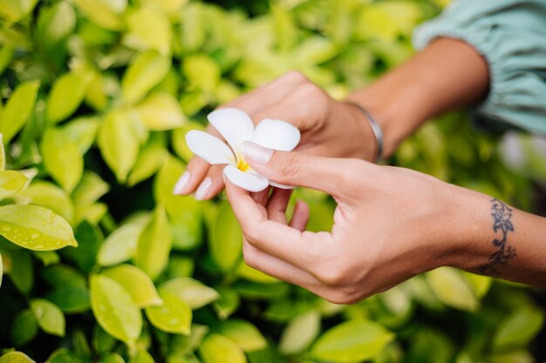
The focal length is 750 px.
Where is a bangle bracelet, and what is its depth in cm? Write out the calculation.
Location: (373, 129)
Edge pixels: (355, 102), (382, 157)
Span in pixels = √((382 − 355)² + (157 − 102)²) = 61 px
Real span ≈ 4.2 cm
Depth = focal length × real span ÷ span in pixels = 750 × 4.2 ÷ 61 = 51.6 cm
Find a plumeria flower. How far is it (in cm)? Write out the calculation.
Location: (235, 138)
Edge pixels: (186, 141), (296, 145)
Span in pixels = √((296 − 186)² + (145 − 141)²) = 110 px
Real span ≈ 5.9 cm
Depth = focal length × real span ÷ span in pixels = 750 × 5.9 ÷ 110 = 40.2 cm
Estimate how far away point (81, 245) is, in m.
0.410
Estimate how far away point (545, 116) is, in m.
0.534
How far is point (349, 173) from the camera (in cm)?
37.7
